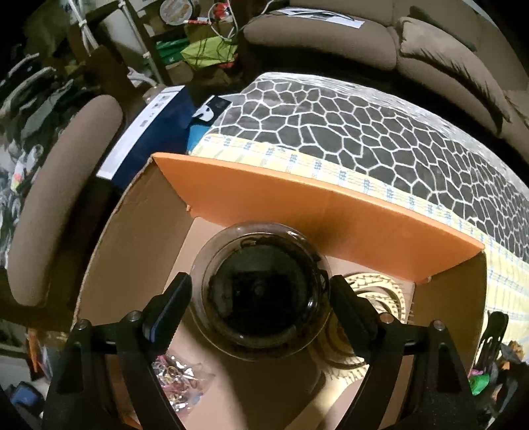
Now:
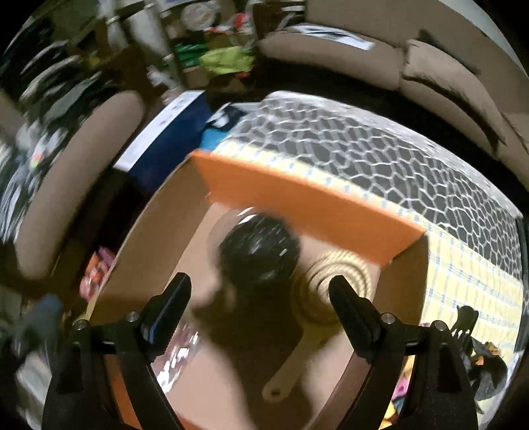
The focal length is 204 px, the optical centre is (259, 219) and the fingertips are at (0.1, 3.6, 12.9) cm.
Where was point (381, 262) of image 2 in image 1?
[416, 277]
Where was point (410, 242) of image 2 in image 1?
[461, 259]
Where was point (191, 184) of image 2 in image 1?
[163, 194]
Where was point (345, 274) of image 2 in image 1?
[377, 300]
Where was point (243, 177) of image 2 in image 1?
[229, 180]
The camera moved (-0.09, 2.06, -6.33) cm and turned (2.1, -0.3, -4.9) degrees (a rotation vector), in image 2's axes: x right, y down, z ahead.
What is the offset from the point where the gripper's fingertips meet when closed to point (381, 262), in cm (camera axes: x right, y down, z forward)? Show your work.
In image 1: (416, 277)
Lens distortion: too large to triangulate
Depth: about 19.5 cm
Right of the camera: about 13.5 cm
Down from the camera: about 4.7 cm
Offset = (right, down, depth) - fingertips = (13.5, 4.7, 19.5) - (0.1, 3.6, 12.9) = (13.4, 1.1, 6.6) cm
Would closing now pinch that exact spot? no
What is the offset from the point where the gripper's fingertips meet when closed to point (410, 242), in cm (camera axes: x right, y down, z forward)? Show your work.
In image 1: (461, 259)
Lens distortion: too large to triangulate
Depth: about 14.3 cm
Right of the camera: about 13.2 cm
Down from the camera: about 2.0 cm
Offset = (right, down, depth) - fingertips = (13.2, 2.0, 14.3) - (0.1, 3.6, 12.9) = (13.1, -1.6, 1.4) cm
Would closing now pinch that exact spot? no
